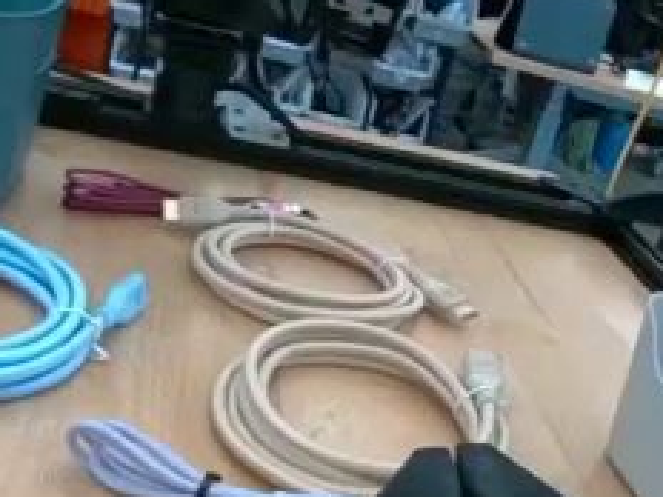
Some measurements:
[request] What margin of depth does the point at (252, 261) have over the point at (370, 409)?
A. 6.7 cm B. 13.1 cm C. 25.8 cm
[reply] B.
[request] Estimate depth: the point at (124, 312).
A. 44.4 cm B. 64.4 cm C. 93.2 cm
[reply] A.
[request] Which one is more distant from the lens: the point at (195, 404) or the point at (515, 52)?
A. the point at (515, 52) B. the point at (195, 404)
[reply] A.
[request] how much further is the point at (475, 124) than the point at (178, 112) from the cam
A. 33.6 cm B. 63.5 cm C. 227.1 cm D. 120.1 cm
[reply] C.
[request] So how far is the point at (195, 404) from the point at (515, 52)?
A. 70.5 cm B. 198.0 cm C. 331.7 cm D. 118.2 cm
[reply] B.
